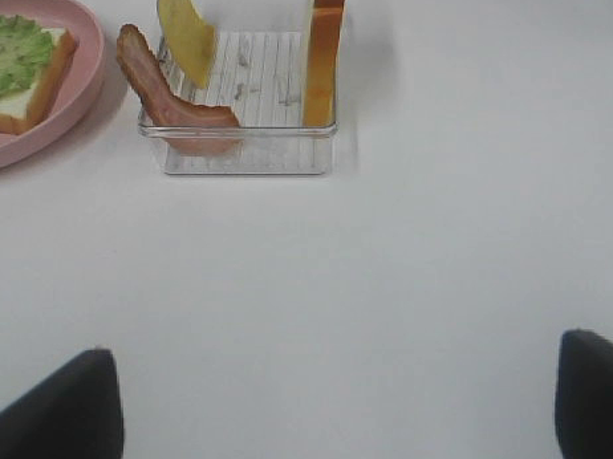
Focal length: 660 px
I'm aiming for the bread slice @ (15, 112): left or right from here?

left

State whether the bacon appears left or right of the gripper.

left

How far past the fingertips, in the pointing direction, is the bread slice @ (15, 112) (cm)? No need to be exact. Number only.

38

